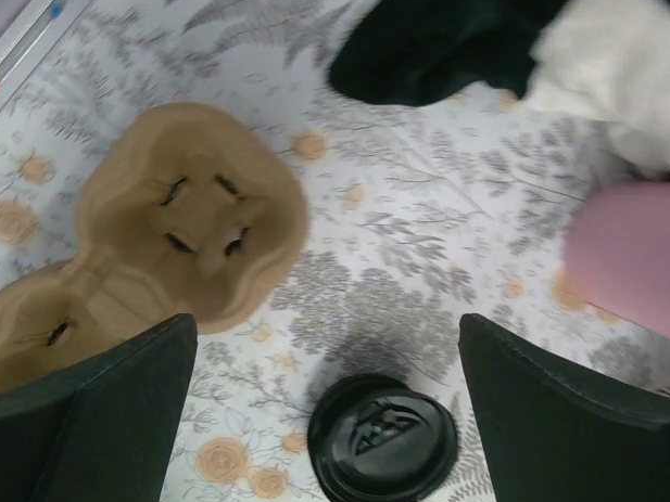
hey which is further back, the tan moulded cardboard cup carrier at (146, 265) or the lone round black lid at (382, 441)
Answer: lone round black lid
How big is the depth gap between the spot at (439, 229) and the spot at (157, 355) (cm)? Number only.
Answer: 22.6
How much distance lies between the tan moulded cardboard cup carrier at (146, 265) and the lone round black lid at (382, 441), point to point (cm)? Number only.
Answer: 19.1
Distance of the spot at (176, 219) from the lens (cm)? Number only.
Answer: 27.0
